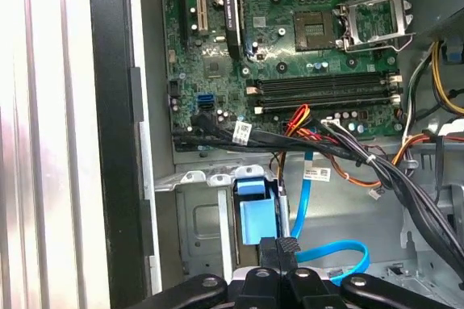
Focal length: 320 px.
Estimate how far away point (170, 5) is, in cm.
33.9
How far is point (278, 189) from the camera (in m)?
0.20
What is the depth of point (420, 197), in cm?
25.4
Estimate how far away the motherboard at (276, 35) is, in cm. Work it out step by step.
Real size ≈ 23.3 cm
Endpoints: (166, 35), (392, 35)
Apparent size = 392 - 166 = 226 px
Depth = focal length · real size / apparent size = 320 · 23.3 / 226 = 33.0 cm
